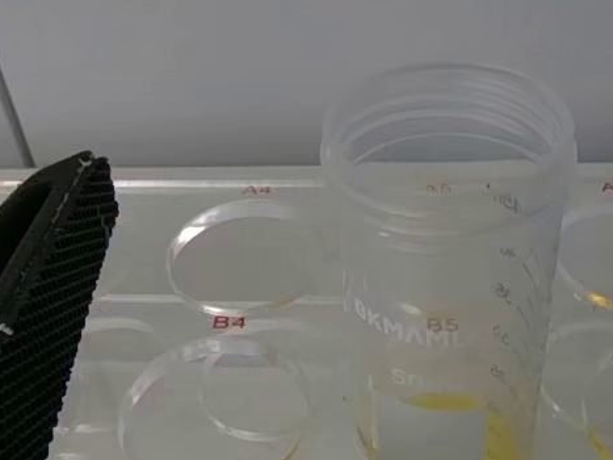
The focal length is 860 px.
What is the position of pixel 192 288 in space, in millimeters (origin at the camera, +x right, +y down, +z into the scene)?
(-32, 16, 244)

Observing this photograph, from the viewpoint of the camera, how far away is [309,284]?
24.2 centimetres

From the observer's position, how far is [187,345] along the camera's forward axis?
221mm

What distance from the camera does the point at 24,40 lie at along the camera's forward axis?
28.9cm

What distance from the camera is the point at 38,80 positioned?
300 mm

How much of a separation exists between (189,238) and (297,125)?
65 millimetres

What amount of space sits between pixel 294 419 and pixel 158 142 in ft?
0.457

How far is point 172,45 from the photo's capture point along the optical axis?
0.939 ft

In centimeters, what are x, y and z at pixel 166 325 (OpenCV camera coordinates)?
(-3.7, 2.5, 23.4)

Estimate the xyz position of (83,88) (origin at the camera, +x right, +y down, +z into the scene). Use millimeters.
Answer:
(-77, -49, 301)

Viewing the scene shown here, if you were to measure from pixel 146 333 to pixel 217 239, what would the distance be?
0.137 ft

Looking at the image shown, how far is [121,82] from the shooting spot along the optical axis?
0.975 feet

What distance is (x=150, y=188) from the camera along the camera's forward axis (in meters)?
0.295

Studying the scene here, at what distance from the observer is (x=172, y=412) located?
211mm

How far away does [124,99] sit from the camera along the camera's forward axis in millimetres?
302
